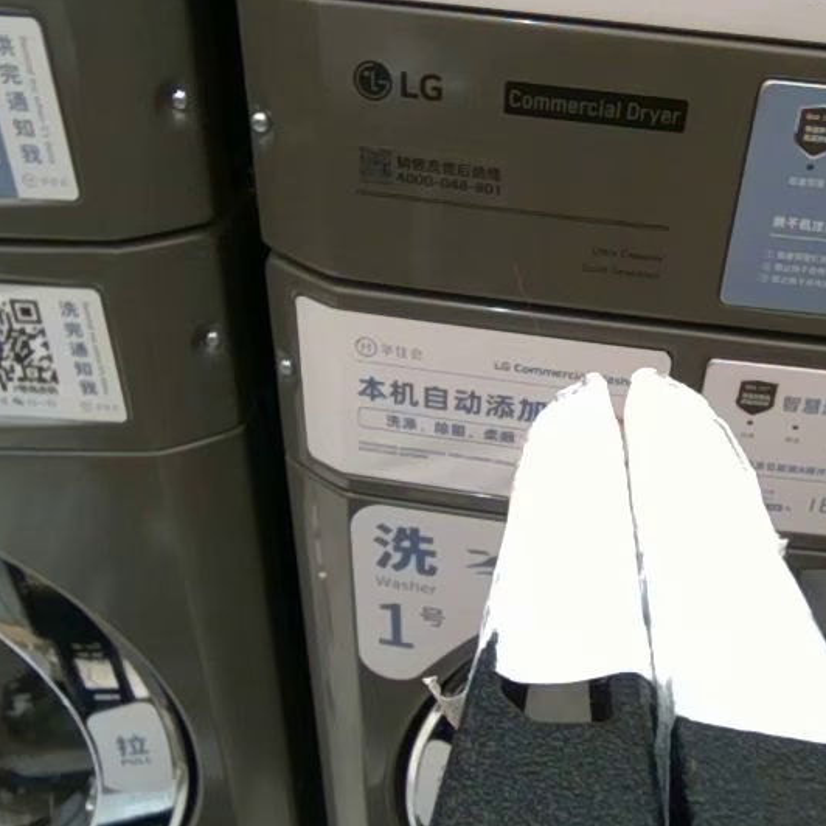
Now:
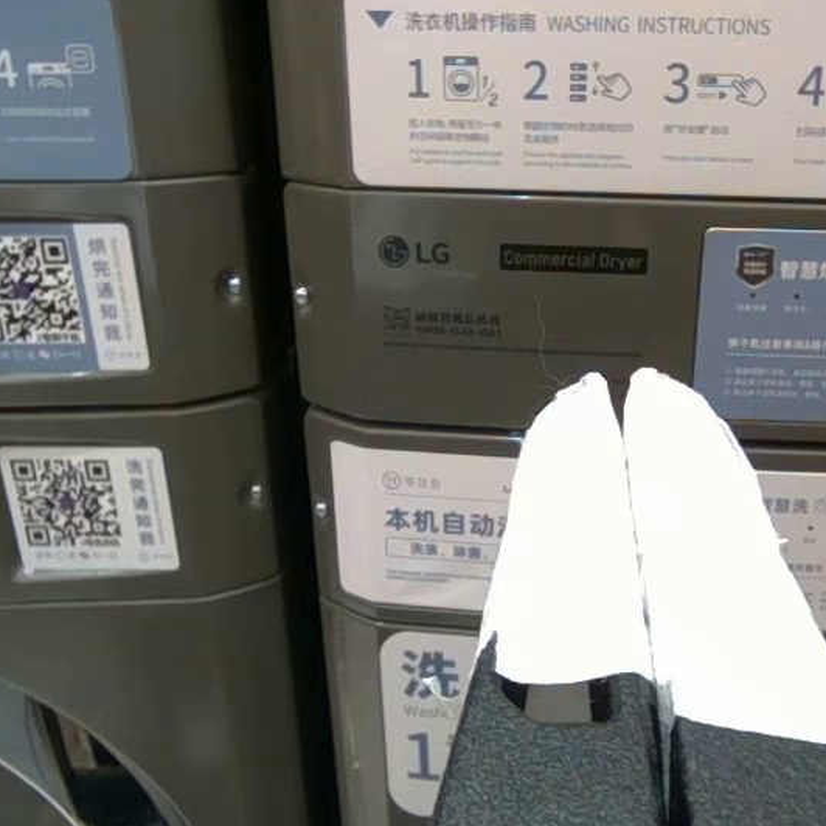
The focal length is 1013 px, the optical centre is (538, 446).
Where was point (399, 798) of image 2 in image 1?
[370, 662]
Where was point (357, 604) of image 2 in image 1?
[327, 472]
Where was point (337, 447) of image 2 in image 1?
[304, 304]
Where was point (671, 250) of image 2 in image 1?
[717, 105]
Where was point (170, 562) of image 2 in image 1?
[116, 414]
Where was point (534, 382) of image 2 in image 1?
[539, 252]
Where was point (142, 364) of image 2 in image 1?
[69, 193]
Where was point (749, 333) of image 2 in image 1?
[799, 212]
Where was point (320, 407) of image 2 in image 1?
[284, 256]
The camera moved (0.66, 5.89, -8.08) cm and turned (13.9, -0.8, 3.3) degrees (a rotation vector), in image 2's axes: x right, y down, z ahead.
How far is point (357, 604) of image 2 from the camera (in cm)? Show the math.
Match in image 1: (327, 472)
Lens distortion: small
With the camera's turn undone = (327, 472) rotated by (-13.9, 0.8, -3.3) degrees = (343, 736)
Shift in y = 736 - 604 = 132 px
Pixels from centre = 736 - 446 = 290 px
Depth = (focal length * move down - pixels from centre * move ahead) / shift = (1013 * 5.89 - 290 * (-8.08)) / 132 = (5966.57 - (-2343.2)) / 132 = 8309.77 / 132 = 63.0 cm
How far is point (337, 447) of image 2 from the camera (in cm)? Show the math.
Match in image 1: (304, 304)
Lens distortion: small
With the camera's turn undone = (304, 304) rotated by (-13.9, 0.8, -3.3) degrees = (319, 564)
Shift in y = 564 - 447 = 117 px
Pixels from centre = 564 - 446 = 118 px
Depth = (focal length * move down - pixels from centre * move ahead) / shift = (1013 * 5.89 - 118 * (-8.08)) / 117 = (5966.57 - (-953.44)) / 117 = 6920.01 / 117 = 59.1 cm
